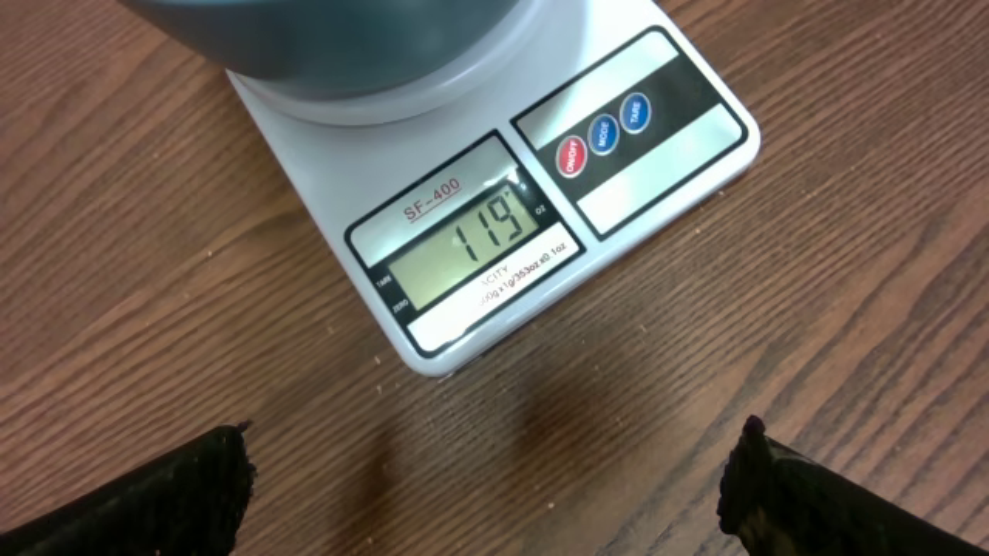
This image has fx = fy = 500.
- Can the hand, opened 4 centimetres, get around the display located at (x=486, y=229)? Return a boolean.
- True
- Figure out the length of the display located at (x=486, y=229). Use a full sentence.
- Along its longest axis, the display located at (x=486, y=229) measures 5.1 centimetres.
- How far from the camera would you say the white scale located at (x=489, y=176) is? Use a full sentence.
- In this image, the depth of the white scale located at (x=489, y=176) is roughly 18.0 centimetres.
